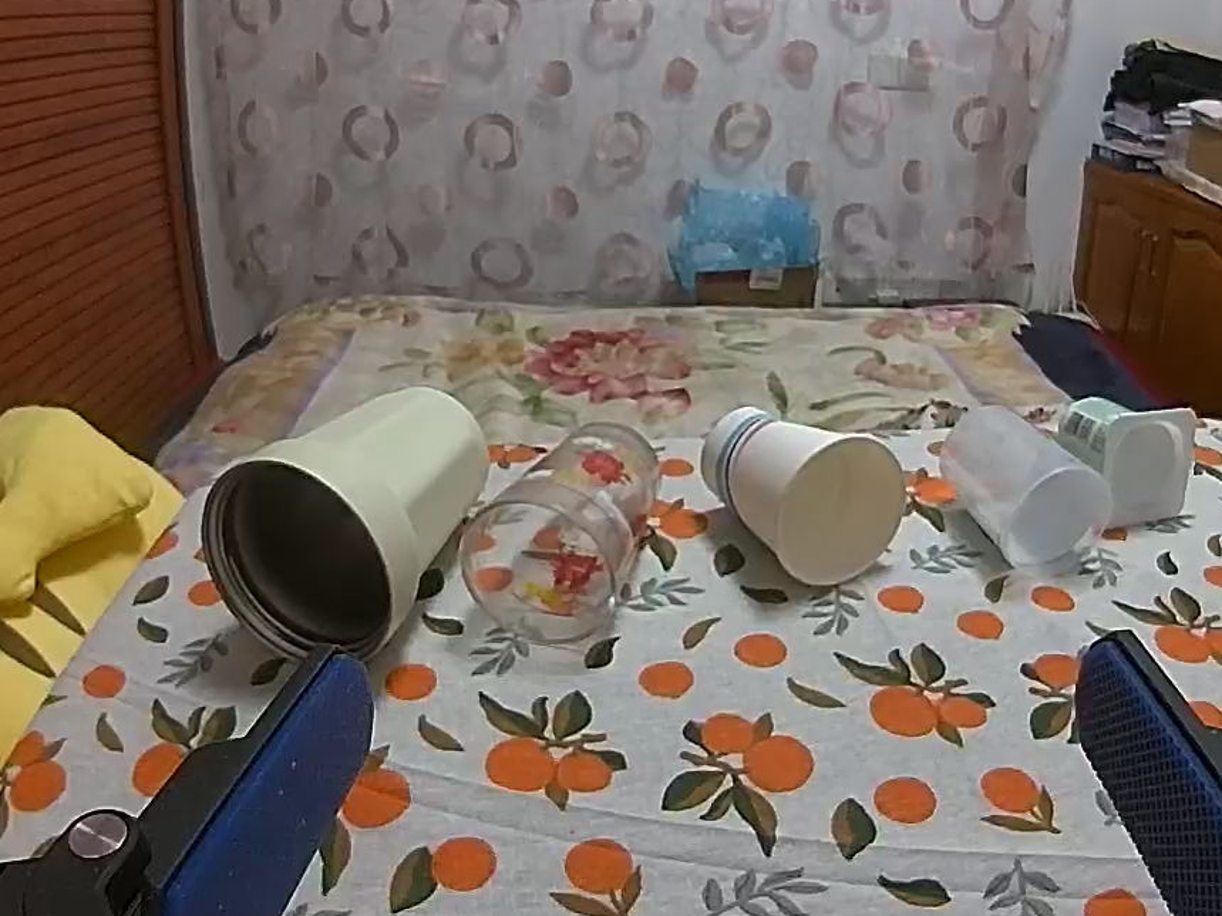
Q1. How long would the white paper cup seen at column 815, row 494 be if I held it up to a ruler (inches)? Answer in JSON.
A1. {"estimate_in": 3.8}

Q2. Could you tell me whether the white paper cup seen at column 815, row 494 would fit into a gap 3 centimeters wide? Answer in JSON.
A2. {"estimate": false}

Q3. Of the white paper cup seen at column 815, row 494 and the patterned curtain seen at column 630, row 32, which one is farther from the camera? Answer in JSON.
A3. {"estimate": "patterned curtain"}

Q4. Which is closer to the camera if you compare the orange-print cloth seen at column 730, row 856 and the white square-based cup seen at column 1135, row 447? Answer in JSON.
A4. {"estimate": "orange-print cloth"}

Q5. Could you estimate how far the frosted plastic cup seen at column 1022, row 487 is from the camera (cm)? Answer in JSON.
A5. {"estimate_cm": 37.8}

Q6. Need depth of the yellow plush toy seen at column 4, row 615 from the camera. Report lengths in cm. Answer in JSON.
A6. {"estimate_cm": 42.1}

